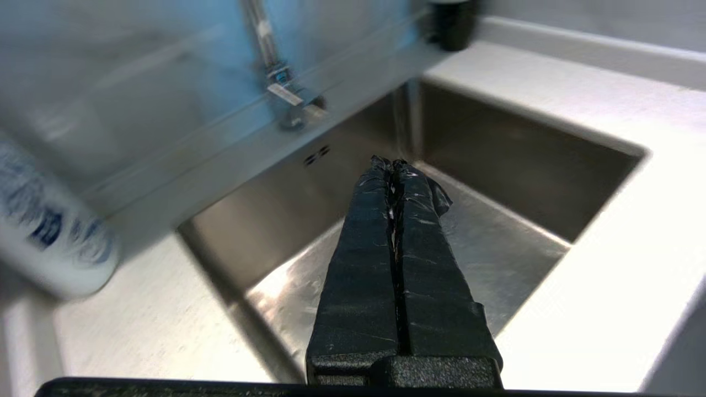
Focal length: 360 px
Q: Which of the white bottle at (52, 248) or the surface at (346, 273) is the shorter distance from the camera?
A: The surface at (346, 273)
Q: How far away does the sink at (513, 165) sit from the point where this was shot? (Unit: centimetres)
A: 61.3cm
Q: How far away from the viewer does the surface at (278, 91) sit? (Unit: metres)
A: 0.530m
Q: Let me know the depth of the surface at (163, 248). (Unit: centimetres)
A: 46.5cm
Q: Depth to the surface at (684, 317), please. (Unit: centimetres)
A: 31.5cm
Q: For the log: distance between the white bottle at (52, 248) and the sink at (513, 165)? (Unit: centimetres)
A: 64.9cm
